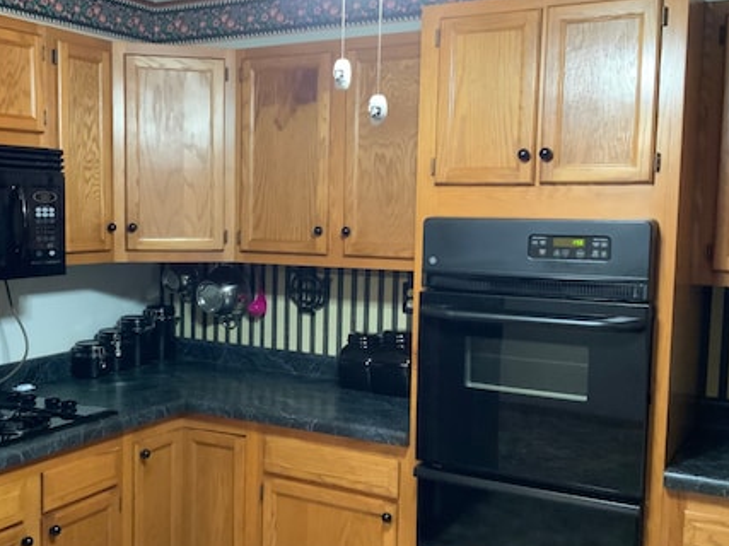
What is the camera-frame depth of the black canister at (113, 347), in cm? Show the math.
Edges: (119, 323), (119, 371)
Actual size parallel to the image plane: about 18.7 cm
Size in the image = 371 - 323 = 48 px
Focal length: about 880 px
Depth = focal length * actual size / size in the image = 880 * 18.7 / 48 = 342.8 cm
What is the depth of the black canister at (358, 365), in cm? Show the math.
Edges: (358, 331), (358, 391)
Actual size parallel to the image plane: about 21.1 cm
Size in the image = 391 - 331 = 60 px
Depth = focal length * actual size / size in the image = 880 * 21.1 / 60 = 309.5 cm
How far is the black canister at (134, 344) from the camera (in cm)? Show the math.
Edges: (135, 314), (135, 367)
Actual size parallel to the image plane: about 21.4 cm
Size in the image = 367 - 314 = 53 px
Depth = focal length * actual size / size in the image = 880 * 21.4 / 53 = 355.3 cm
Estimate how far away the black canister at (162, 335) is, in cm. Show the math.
Edges: (155, 303), (171, 359)
Actual size parallel to the image plane: about 24.1 cm
Size in the image = sqrt((171 - 155)^2 + (359 - 303)^2) = 58 px
Depth = focal length * actual size / size in the image = 880 * 24.1 / 58 = 365.7 cm
